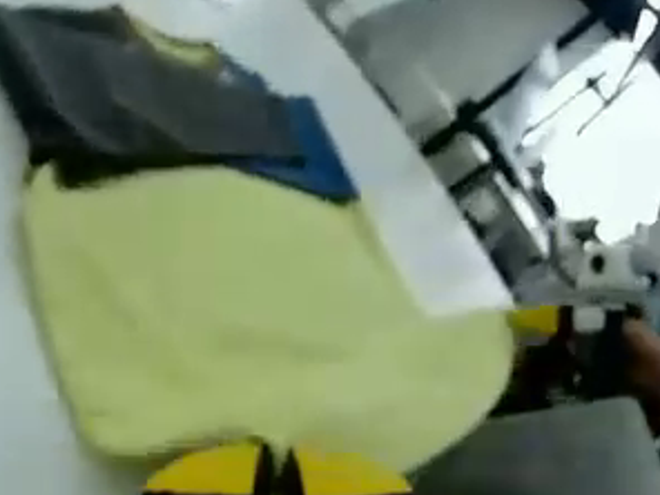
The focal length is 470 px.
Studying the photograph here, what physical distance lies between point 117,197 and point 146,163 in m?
0.040

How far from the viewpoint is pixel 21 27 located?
0.230m

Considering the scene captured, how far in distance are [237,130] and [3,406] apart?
29.0 centimetres

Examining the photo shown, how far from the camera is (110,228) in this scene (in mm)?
220

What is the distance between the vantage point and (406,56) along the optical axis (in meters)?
4.788

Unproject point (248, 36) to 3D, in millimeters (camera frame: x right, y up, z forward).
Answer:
(-100, 275, 569)

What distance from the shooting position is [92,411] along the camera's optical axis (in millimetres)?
162

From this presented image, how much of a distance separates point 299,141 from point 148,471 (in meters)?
0.356

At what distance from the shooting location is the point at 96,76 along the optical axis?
263 mm

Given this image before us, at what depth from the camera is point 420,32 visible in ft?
15.408

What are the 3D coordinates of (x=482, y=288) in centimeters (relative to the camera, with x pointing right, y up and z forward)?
(24.5, -6.5, 72.8)

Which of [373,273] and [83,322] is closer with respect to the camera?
[83,322]

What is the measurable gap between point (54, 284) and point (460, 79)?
16.328ft

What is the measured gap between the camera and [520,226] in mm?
2261

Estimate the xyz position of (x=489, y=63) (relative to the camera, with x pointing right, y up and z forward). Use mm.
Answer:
(1686, 1874, 4451)

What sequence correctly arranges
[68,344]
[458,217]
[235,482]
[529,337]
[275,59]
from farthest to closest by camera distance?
[458,217]
[275,59]
[529,337]
[68,344]
[235,482]

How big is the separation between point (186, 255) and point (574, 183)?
14.584ft

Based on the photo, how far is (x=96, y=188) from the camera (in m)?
0.227

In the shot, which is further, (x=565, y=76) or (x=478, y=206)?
(x=565, y=76)

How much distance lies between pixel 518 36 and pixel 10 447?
204.47 inches

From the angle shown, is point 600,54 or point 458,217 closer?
point 458,217

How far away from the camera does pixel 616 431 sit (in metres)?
0.319

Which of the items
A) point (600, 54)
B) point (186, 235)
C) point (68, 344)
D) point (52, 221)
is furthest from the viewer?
point (600, 54)
